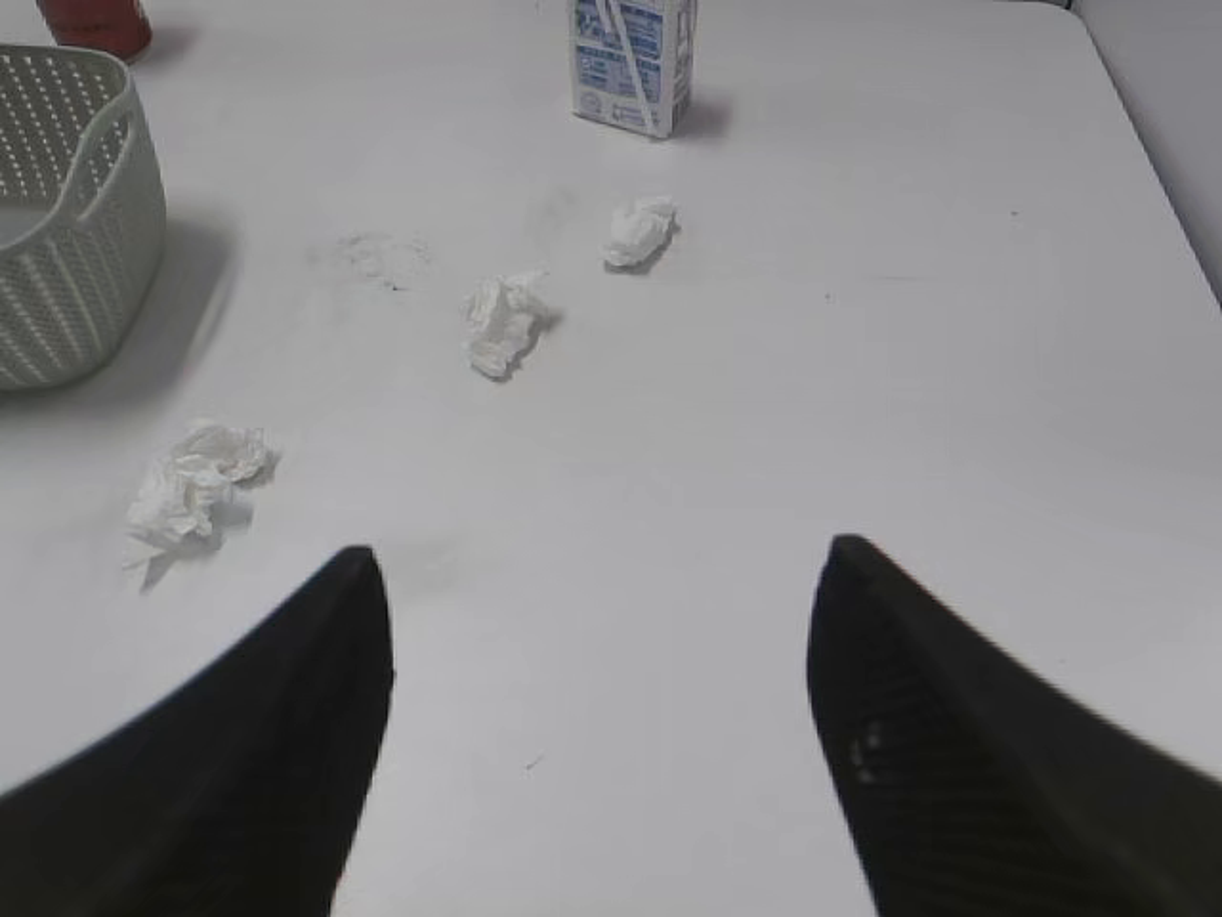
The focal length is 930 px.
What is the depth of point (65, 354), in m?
0.388
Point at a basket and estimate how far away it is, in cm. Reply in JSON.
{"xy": [65, 268], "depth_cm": 35.7}
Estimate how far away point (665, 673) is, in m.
0.333
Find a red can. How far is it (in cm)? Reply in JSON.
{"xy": [111, 27], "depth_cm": 57.2}
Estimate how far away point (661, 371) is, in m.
0.422
